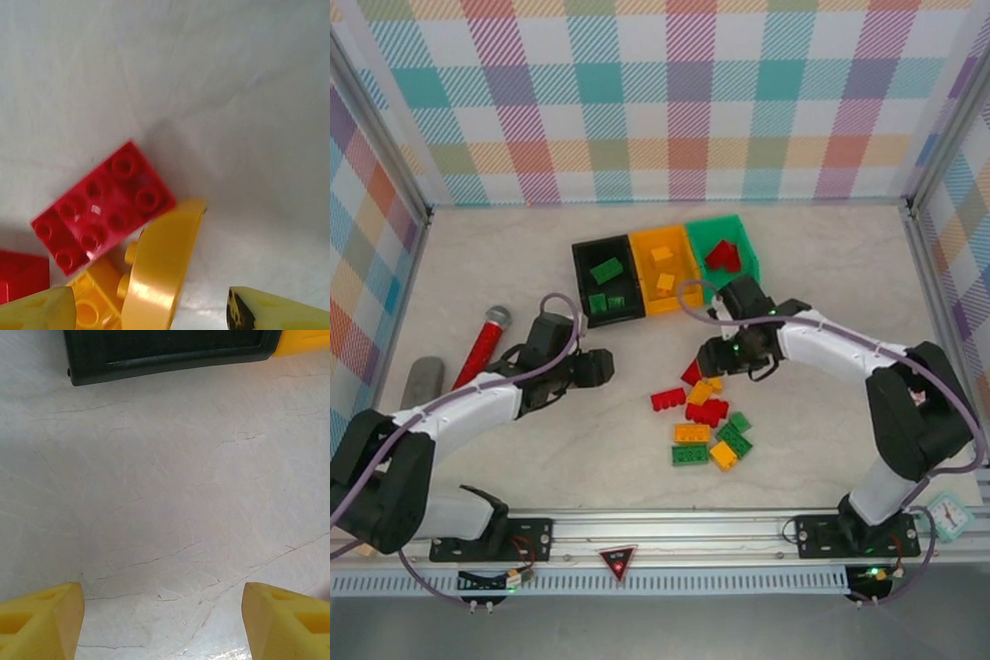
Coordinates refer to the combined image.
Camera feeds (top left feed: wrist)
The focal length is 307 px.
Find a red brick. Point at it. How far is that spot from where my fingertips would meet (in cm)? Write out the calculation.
Where the fingertips would meet: at (150, 303), depth ≈ 9.3 cm
Red brick: at (104, 206), depth ≈ 12.9 cm
Ahead = object depth - fingertip depth = 12.9 - 9.3 = 3.6 cm
Right of the fingertips ≈ -1.9 cm
Down from the fingertips ≈ -2.8 cm
Total distance = sqrt(ahead^2 + right^2 + down^2) = sqrt(3.6^2 + (-1.9)^2 + (-2.8)^2) = 4.9 cm
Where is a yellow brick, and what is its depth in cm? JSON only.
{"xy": [91, 312], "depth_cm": 13.7}
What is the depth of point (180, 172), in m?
0.138
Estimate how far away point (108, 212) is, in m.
0.128
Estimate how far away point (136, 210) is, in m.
0.126
